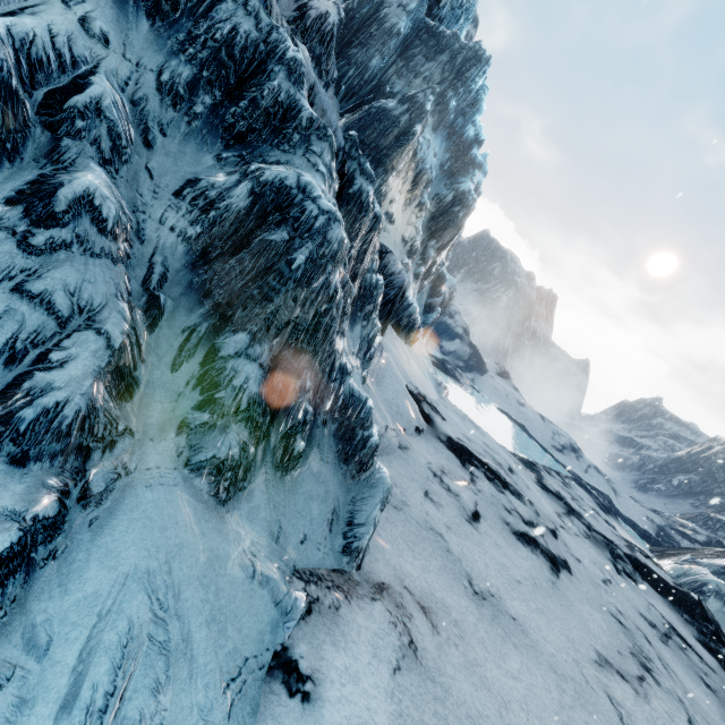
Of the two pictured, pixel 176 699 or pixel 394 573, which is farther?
pixel 394 573

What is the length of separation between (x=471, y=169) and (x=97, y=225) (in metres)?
21.9

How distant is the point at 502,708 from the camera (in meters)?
4.31

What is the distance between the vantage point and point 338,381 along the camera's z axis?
4.74 m

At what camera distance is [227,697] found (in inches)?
94.2

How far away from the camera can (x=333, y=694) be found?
2.93m

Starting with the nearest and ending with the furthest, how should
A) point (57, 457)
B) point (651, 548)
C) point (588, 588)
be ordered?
point (57, 457), point (588, 588), point (651, 548)

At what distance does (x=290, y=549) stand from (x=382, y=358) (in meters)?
8.14

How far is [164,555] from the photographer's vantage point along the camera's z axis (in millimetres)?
2412

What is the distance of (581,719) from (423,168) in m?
19.4

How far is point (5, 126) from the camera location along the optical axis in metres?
2.21

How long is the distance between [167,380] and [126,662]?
5.71 ft

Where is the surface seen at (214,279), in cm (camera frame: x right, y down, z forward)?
(-131, -74, 322)

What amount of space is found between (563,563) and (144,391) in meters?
11.6

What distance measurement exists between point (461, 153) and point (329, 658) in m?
22.7

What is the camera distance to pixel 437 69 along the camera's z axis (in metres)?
17.7

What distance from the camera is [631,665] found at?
25.3 feet

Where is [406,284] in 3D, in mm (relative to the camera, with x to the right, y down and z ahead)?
(1158, -2060, 9625)

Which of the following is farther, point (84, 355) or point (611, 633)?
point (611, 633)

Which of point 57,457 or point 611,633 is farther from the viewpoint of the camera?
point 611,633

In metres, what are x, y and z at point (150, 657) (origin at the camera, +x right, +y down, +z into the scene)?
(-1.23, 1.71, 2.10)

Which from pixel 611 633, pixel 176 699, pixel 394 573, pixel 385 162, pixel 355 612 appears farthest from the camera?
pixel 385 162

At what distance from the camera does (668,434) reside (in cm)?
7838
